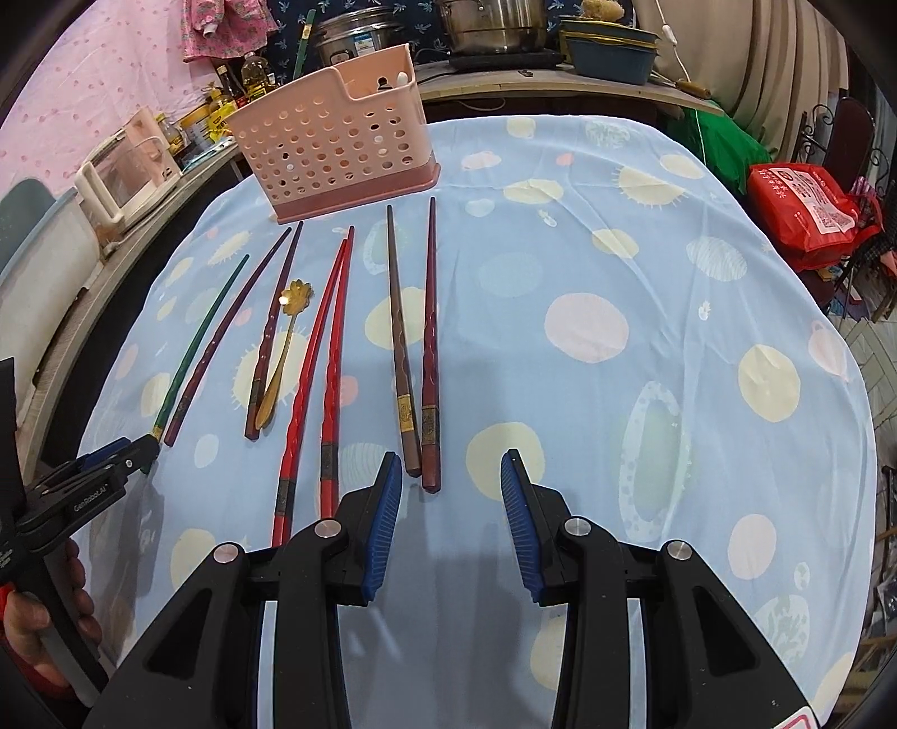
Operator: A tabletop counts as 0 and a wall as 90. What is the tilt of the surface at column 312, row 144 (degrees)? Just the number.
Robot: 89
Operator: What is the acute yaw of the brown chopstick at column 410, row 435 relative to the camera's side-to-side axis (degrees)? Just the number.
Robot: 84
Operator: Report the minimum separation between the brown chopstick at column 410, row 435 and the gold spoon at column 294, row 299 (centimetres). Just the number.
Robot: 7.0
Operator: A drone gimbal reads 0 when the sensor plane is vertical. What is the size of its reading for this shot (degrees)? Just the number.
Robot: 54
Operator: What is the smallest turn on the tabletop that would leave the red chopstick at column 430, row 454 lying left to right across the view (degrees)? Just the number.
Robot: 89
